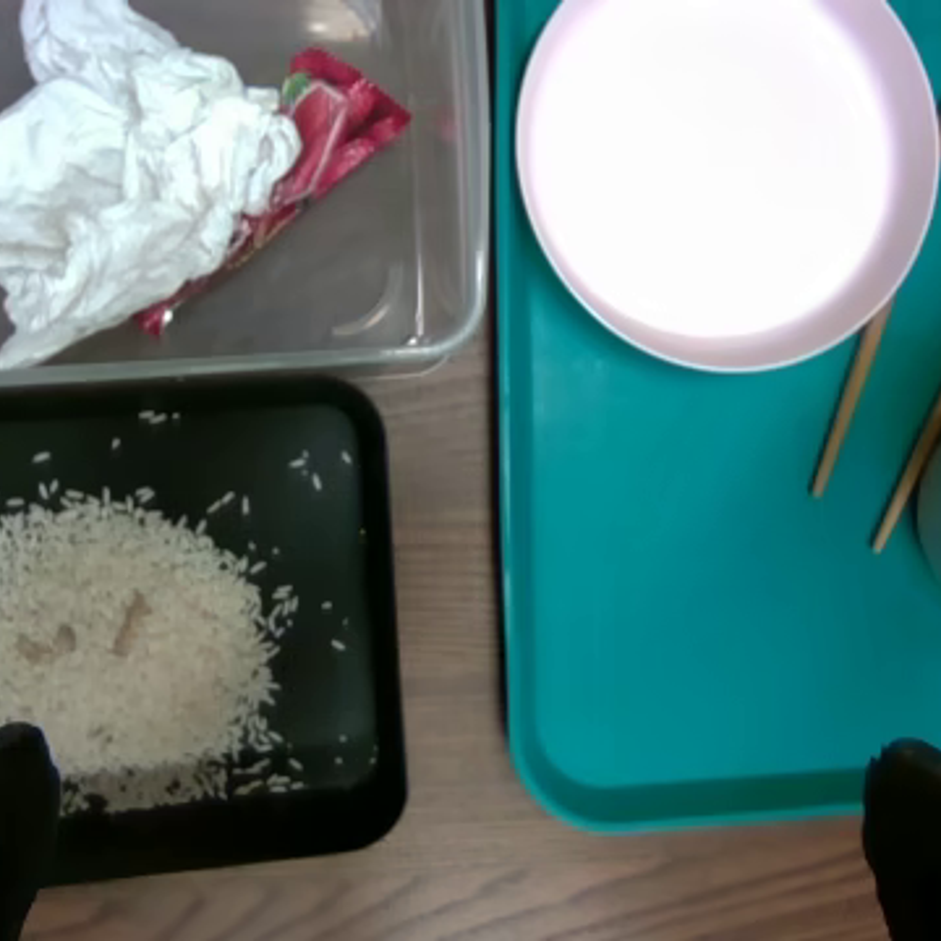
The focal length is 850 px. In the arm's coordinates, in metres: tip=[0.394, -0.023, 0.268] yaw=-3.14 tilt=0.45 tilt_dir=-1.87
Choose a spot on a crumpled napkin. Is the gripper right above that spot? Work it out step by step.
Crumpled napkin: pixel (98, 158)
Spot straight below the gripper: (372, 532)
Gap right in the picture ≈ -0.101 m
Gap up in the picture ≈ 0.138 m
Picture right, in the arm's axes = (cos(yaw), sin(yaw)) = (cos(-3.14), sin(-3.14)) = (-1.000, -0.002)
Picture up, in the arm's axes = (-sin(yaw), cos(yaw)) = (0.002, -1.000)
Move = gap right · picture right + gap up · picture up = -0.101 · (-1.000, -0.002) + 0.138 · (0.002, -1.000) = (0.101, -0.138) m
Goal = tip + move = (0.394, -0.023) + (0.101, -0.138) = (0.495, -0.161) m
Length of the move = √(0.101² + (-0.138)²) = 0.171 m
Lined up (within 0.02 m)? 0.171 ≥ 0.02, so no
